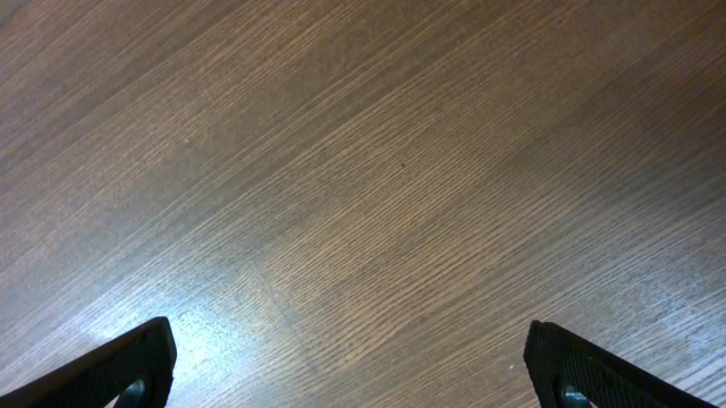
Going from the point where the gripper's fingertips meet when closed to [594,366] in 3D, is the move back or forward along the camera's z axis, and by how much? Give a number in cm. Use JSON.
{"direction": "back", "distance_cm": 2.5}

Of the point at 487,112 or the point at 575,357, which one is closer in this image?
the point at 575,357

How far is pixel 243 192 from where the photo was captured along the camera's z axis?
0.888 feet

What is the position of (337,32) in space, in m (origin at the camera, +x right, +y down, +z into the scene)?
(-0.016, -0.123, 0.264)

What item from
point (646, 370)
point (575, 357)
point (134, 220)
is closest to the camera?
point (575, 357)

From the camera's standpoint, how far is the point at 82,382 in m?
0.063

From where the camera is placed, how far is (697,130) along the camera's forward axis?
0.229 meters

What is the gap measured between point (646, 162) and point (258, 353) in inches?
11.48

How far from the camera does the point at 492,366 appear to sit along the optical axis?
242mm

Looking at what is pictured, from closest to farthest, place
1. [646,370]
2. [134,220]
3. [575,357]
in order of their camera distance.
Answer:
[575,357], [646,370], [134,220]

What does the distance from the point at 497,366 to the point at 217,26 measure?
31.6 cm

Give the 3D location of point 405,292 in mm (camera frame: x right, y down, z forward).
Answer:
(31, 62, 252)

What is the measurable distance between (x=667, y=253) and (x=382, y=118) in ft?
0.662

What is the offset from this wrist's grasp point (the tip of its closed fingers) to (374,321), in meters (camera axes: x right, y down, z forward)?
(0.011, 0.047, 0.160)

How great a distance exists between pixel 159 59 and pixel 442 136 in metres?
0.225

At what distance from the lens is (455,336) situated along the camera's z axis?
0.809ft

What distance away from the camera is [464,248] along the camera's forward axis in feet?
0.812

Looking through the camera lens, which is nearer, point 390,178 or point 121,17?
point 390,178

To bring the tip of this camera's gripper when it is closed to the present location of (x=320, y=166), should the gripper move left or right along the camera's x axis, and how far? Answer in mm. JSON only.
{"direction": "left", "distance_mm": 28}

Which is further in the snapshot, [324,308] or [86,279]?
[86,279]

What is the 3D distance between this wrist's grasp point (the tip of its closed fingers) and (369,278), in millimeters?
162

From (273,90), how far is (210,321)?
0.581 ft

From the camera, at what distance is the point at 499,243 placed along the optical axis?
0.801 feet

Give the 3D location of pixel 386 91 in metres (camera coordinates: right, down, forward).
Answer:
(0.019, -0.078, 0.258)

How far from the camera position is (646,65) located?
235 mm

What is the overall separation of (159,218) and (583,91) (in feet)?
1.031

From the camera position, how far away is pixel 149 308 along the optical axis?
27.9 cm
